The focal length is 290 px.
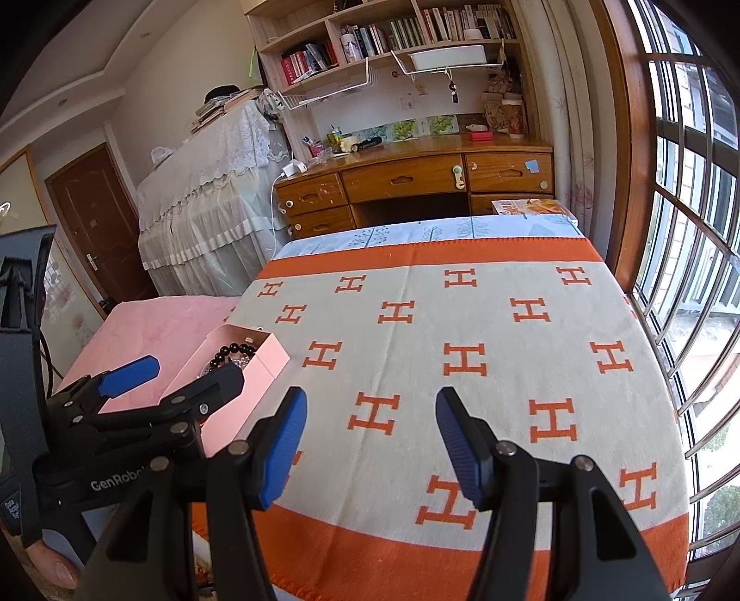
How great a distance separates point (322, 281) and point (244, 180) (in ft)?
3.52

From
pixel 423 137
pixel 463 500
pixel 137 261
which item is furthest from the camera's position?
pixel 137 261

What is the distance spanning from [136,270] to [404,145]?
3072mm

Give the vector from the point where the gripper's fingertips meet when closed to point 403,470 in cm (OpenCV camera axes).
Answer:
(2.7, 9.4, 8.9)

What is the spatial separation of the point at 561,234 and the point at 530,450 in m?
0.40

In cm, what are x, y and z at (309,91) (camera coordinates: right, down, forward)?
(-34.3, -126.8, 117.8)

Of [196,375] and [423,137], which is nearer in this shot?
[196,375]

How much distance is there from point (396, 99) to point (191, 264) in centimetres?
155.4

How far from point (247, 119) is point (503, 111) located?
1189 millimetres

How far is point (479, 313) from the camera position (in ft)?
1.09

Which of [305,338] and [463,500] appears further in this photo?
[305,338]

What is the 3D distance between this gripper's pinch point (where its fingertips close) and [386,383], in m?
0.17

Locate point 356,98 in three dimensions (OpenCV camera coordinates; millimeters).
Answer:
(-78, -1206, 1202)

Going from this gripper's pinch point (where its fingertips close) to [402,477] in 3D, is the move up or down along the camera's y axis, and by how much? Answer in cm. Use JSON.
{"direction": "down", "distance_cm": 9.9}

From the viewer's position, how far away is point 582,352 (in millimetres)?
243

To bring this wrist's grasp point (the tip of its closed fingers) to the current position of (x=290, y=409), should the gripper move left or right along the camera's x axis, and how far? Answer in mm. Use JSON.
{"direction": "left", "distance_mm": 31}

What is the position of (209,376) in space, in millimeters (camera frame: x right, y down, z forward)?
(-81, 29, 124)

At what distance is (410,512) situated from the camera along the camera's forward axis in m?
0.19

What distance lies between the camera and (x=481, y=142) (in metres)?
0.86

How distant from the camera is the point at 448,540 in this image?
16.1 cm

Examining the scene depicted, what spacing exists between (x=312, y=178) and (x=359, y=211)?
9.91 inches

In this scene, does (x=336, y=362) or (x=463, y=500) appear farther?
(x=336, y=362)

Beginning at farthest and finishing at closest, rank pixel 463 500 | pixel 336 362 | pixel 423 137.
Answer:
1. pixel 423 137
2. pixel 336 362
3. pixel 463 500

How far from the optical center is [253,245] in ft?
4.32

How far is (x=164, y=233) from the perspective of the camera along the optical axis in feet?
4.84

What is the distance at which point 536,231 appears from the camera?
0.44m

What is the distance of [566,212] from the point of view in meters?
0.66
